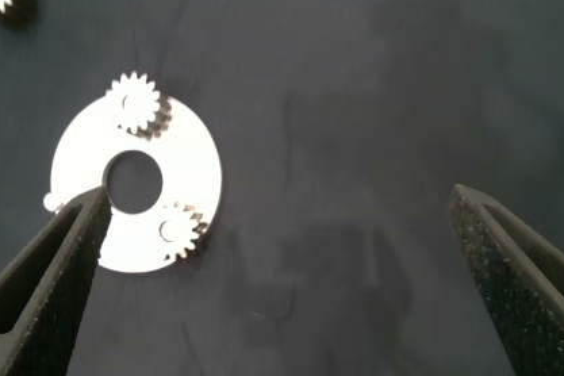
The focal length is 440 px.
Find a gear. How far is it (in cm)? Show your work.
Location: (138, 102)
Opposite edges: (117, 81), (159, 132)
Size in pixels = sqrt((159 - 117)^2 + (132 - 81)^2) = 66 px
Actual size ≈ 4.5 cm
Depth = focal length * actual size / size in pixels = 440 * 4.5 / 66 = 30.0 cm
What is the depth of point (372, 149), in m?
0.31
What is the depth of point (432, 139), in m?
0.30
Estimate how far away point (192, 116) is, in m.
0.33
